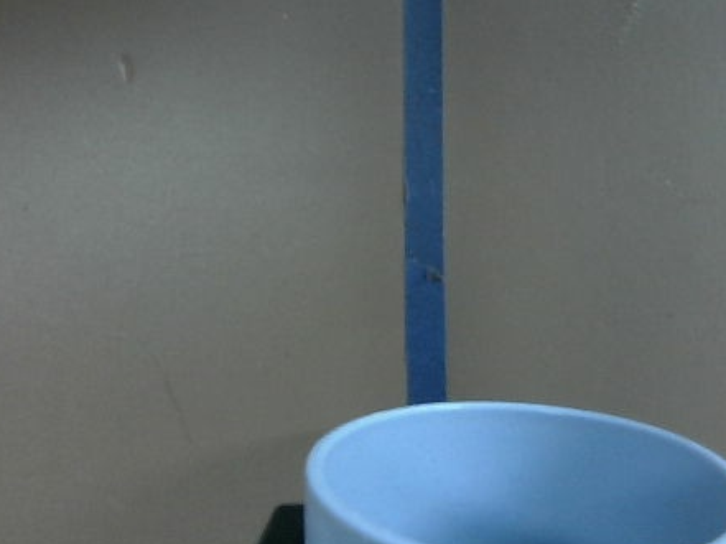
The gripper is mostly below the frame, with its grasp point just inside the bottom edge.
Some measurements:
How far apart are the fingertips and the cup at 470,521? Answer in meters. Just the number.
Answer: 0.009
